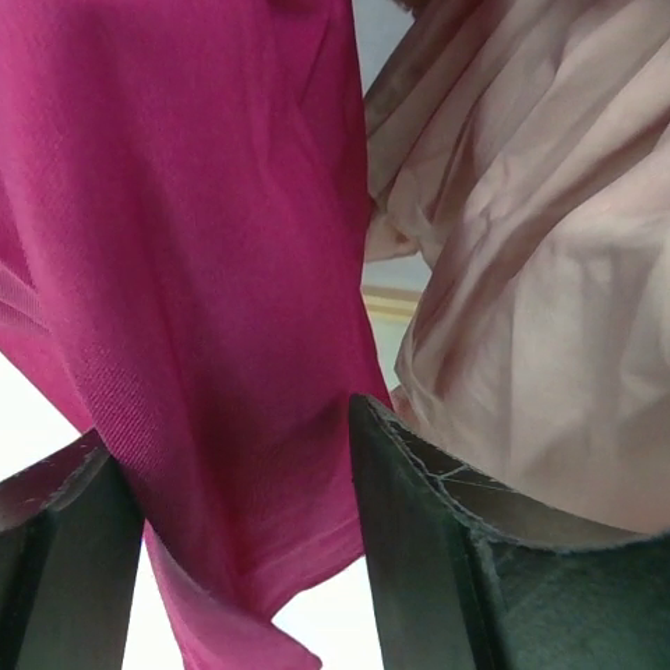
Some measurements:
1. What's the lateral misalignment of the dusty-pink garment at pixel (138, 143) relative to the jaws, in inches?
It comes to 0.7 inches to the left.
